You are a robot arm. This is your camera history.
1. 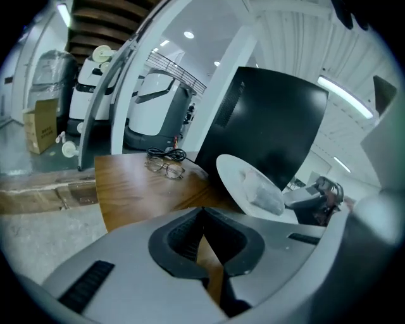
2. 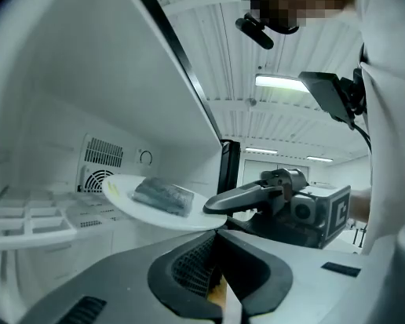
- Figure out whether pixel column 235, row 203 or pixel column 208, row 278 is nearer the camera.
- pixel column 208, row 278
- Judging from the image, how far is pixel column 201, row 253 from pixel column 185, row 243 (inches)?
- 0.6 inches
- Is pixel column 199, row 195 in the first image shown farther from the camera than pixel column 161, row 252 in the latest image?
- yes
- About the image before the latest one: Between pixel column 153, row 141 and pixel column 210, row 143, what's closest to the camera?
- pixel column 210, row 143
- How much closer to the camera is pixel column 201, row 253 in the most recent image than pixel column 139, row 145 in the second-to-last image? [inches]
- 39.5 inches
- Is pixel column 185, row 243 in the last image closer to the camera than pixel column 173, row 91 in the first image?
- yes
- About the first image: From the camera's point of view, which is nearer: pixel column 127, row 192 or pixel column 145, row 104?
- pixel column 127, row 192
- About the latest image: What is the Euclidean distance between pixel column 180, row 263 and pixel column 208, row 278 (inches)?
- 2.1 inches
